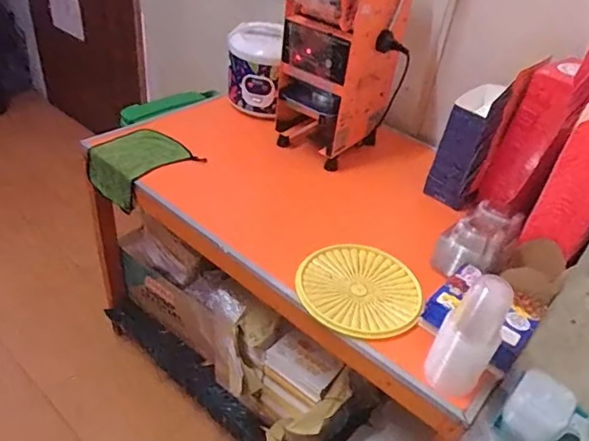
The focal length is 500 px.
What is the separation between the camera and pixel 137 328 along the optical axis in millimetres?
1787

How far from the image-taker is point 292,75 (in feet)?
4.467

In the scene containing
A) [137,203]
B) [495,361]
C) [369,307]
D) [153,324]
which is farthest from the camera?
[153,324]

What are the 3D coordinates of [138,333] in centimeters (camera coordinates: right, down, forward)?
(-55.7, 40.5, 178.1)

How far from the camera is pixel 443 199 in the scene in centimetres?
135.3

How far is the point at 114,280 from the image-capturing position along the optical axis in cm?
188.8

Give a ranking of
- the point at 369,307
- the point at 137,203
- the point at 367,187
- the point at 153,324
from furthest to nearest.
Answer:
1. the point at 153,324
2. the point at 367,187
3. the point at 137,203
4. the point at 369,307

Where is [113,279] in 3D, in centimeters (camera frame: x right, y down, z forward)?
(-68.5, 22.4, 188.7)

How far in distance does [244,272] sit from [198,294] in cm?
35.6

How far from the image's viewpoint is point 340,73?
125.1 cm

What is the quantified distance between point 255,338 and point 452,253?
539 mm

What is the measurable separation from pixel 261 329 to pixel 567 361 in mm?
733

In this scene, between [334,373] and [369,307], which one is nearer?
[369,307]

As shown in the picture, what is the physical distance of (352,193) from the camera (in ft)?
4.737

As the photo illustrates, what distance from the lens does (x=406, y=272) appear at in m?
1.084

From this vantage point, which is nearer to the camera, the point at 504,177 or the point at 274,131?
the point at 504,177

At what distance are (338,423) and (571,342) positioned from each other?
708mm

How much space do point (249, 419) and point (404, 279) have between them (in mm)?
722

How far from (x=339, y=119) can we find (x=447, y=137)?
0.281m

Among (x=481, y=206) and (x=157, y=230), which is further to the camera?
(x=157, y=230)

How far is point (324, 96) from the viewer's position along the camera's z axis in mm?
1339

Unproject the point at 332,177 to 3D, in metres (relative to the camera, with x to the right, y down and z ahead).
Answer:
(0.111, -0.127, 1.452)

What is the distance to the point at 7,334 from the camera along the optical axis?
1.993 meters
